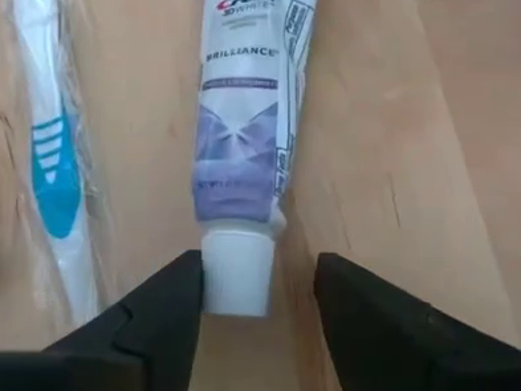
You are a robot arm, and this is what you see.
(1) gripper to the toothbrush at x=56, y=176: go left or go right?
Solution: left
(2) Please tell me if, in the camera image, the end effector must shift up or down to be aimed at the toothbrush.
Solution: up
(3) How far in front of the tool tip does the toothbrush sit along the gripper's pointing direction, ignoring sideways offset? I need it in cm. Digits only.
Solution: 1.1
